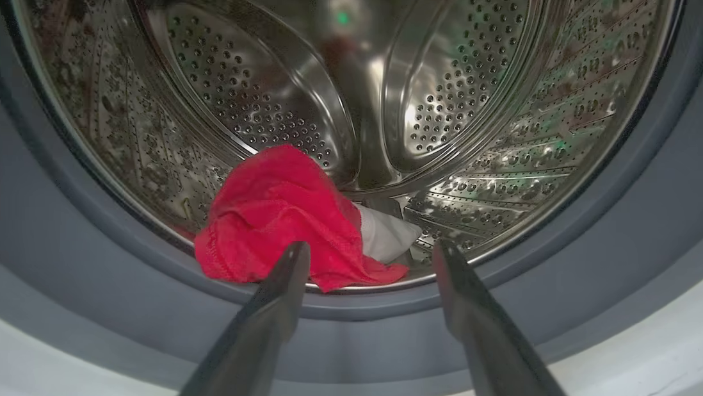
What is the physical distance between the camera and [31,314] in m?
0.129

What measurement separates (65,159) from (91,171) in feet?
0.057

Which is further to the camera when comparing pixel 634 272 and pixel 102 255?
pixel 102 255

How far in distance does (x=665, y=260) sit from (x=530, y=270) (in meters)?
0.072

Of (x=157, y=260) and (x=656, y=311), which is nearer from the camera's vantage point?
(x=656, y=311)

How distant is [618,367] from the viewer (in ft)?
0.534

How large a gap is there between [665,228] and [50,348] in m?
0.273

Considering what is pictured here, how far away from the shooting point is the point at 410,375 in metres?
0.188

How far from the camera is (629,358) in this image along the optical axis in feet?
0.518

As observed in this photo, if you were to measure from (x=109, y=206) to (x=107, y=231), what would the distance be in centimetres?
1.9

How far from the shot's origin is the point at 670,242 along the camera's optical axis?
122 mm

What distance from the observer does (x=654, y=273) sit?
0.125 meters

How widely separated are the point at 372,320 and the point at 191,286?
124mm

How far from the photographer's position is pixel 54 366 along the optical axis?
13.2 cm

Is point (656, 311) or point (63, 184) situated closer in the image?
point (656, 311)

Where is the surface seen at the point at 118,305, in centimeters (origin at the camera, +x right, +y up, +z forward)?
(-12.6, -5.9, 16.9)

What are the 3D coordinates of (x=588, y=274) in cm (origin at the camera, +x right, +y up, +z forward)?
(12.7, -4.1, 15.5)

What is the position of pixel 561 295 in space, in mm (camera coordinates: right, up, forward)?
(118, -55, 164)

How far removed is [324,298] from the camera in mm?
225

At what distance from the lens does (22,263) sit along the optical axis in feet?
0.442

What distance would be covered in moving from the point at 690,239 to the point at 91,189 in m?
0.308
